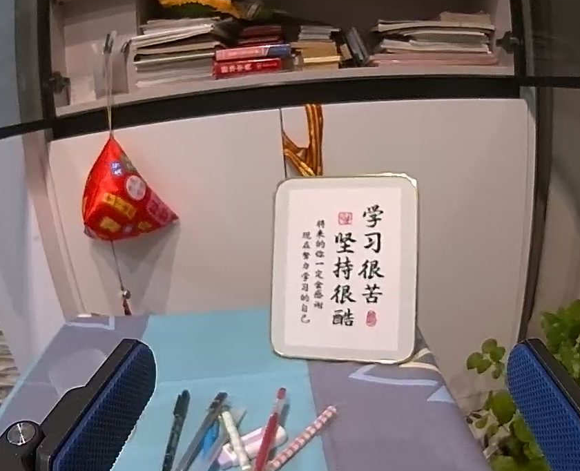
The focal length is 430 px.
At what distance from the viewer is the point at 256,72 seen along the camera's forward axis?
78.9 centimetres

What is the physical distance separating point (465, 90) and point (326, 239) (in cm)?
49.7

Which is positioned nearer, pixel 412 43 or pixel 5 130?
pixel 5 130

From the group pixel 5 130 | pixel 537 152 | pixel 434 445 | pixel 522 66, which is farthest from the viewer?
pixel 537 152

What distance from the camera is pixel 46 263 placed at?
0.832 metres

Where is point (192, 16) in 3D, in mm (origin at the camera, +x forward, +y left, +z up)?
(839, 227, 479)

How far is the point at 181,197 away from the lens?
0.844 m

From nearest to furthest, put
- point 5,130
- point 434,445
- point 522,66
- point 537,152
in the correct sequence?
1. point 434,445
2. point 5,130
3. point 522,66
4. point 537,152

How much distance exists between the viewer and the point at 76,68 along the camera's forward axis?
84.4 cm

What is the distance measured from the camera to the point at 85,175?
0.830 m

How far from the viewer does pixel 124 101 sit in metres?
0.800

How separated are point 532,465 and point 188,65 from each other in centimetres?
97.3

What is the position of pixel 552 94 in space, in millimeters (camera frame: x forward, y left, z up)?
(775, -577, 312)

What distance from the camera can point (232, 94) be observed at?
801 millimetres

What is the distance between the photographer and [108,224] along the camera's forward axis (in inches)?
28.21

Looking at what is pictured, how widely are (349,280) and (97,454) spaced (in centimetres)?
47.8

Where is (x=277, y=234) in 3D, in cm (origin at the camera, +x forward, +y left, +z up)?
(57.5, 1.7, 0.1)

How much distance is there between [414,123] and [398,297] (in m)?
0.419

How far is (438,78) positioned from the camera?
2.577ft

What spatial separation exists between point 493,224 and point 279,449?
2.282ft

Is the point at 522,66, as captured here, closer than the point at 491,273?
Yes

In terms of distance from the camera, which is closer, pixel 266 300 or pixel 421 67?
pixel 421 67

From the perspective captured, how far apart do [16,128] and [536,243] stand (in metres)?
1.162
